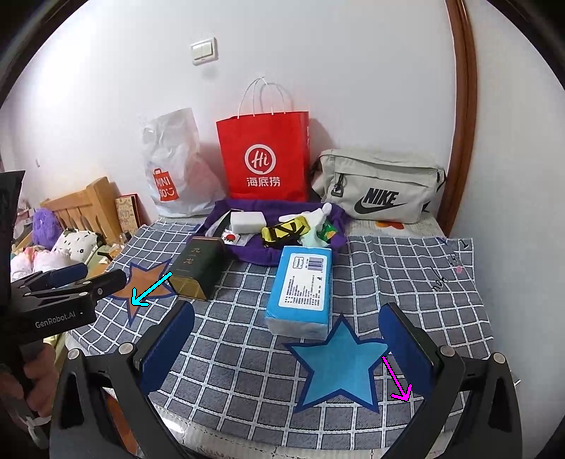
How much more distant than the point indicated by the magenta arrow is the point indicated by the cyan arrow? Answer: Roughly 16 centimeters farther from the camera.
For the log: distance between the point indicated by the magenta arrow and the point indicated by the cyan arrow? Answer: Just about 53 centimeters.
